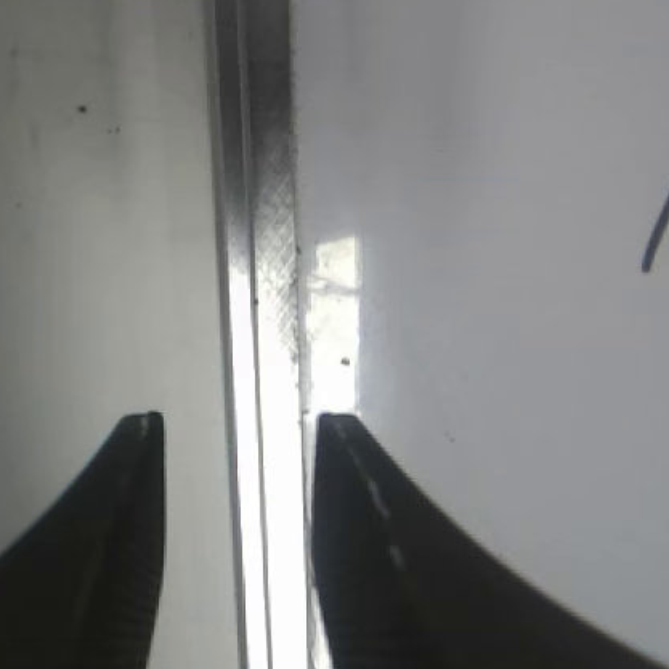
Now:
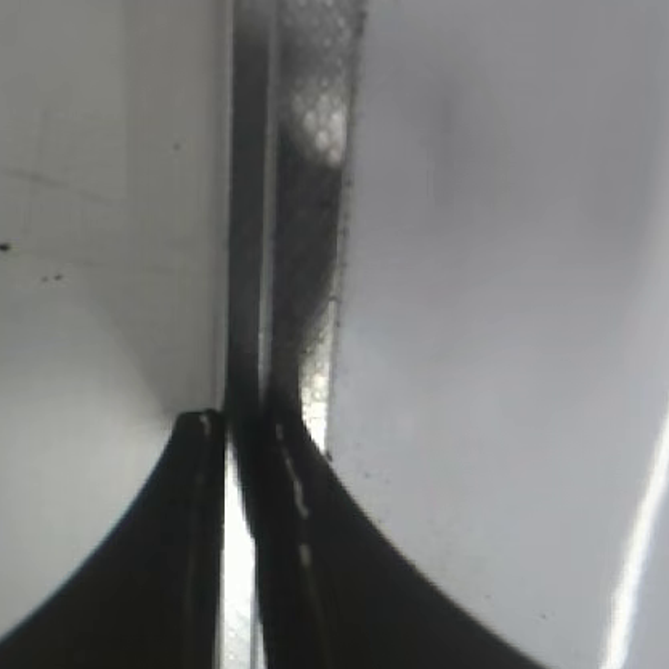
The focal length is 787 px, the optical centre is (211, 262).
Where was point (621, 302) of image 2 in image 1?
[490, 138]
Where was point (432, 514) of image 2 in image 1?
[378, 303]
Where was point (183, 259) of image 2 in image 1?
[197, 121]
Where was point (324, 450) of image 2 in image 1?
[298, 255]
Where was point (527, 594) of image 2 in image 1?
[454, 369]
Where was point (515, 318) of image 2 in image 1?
[419, 152]
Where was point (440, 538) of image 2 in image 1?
[385, 323]
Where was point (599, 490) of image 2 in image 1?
[496, 283]
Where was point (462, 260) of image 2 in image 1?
[379, 112]
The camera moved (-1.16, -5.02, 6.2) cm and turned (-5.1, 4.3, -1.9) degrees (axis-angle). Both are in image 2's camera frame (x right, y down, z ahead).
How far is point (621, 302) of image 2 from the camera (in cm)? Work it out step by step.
Same point in image 1: (490, 138)
Lens distortion: small
Corrected for the turn = (490, 138) rotated by (5.1, -4.3, 1.9) degrees = (434, 77)
Shift in y = 77 − 302 = -225 px
Pixels from centre = 77 − 262 = -185 px
Depth = (focal length × move down − pixels from centre × move ahead) / shift = (787 × (-5.02) − (-185) × 6.2) / (-225) = (-3950.74 − (-1147)) / (-225) = -2803.74 / (-225) = 12.5 cm
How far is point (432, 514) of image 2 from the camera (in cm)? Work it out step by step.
Same point in image 1: (378, 303)
Lens distortion: small
Corrected for the turn = (378, 303) rotated by (5.1, -4.3, 1.9) degrees = (317, 237)
Shift in y = 237 − 514 = -277 px
Pixels from centre = 237 − 262 = -25 px
Depth = (focal length × move down − pixels from centre × move ahead) / shift = (787 × (-5.02) − (-25) × 6.2) / (-277) = (-3950.74 − (-155)) / (-277) = -3795.74 / (-277) = 13.7 cm
